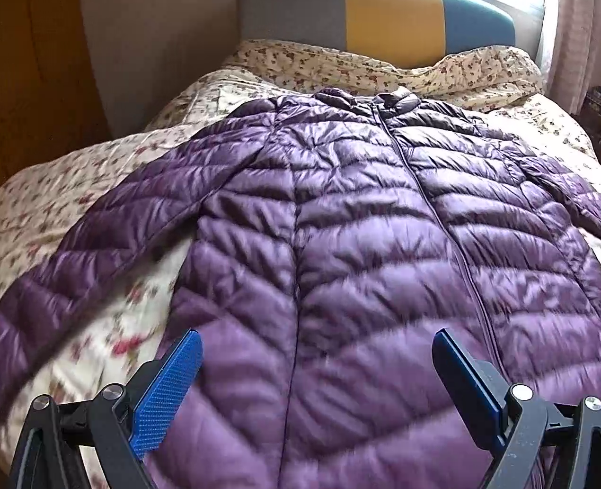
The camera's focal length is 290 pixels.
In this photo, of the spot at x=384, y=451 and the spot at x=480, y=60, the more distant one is the spot at x=480, y=60.
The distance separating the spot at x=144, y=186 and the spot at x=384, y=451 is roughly 31.3 centimetres.
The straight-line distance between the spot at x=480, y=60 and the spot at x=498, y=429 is 118.5 centimetres.
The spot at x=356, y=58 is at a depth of 79.2 centimetres.
